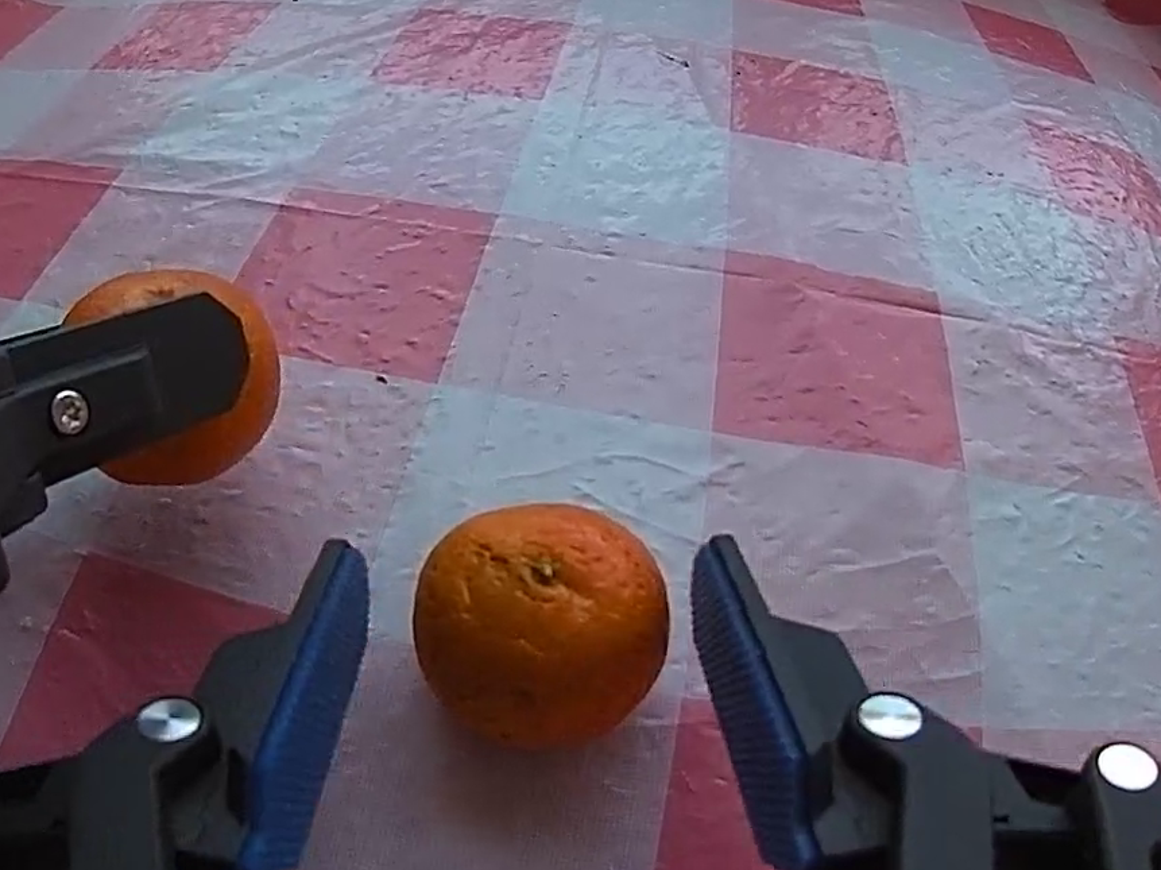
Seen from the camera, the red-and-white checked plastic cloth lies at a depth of twenty-five centimetres.
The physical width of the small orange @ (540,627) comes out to four centimetres.
